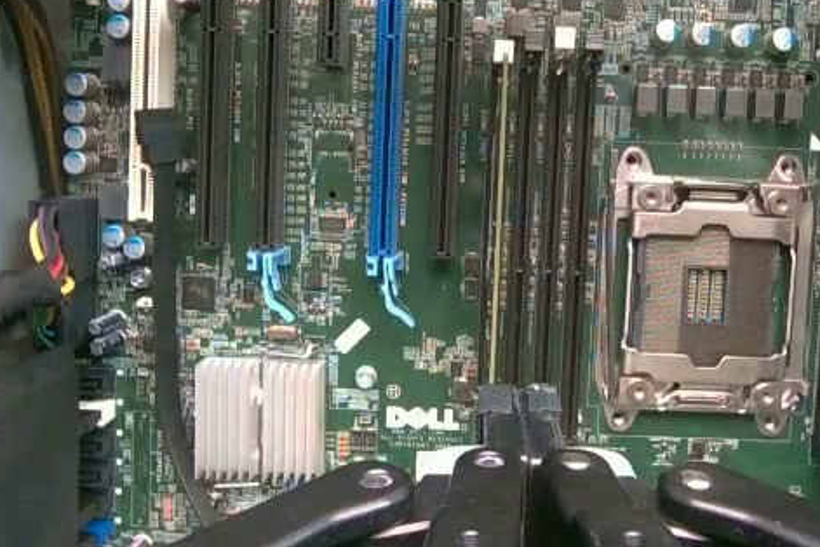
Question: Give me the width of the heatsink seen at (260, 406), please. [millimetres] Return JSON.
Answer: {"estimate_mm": 45}

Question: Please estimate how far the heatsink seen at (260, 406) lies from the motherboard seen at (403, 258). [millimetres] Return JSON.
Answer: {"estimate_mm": 73}

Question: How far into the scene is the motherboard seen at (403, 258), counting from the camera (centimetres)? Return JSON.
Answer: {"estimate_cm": 25}

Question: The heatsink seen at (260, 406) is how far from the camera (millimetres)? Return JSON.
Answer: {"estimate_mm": 243}

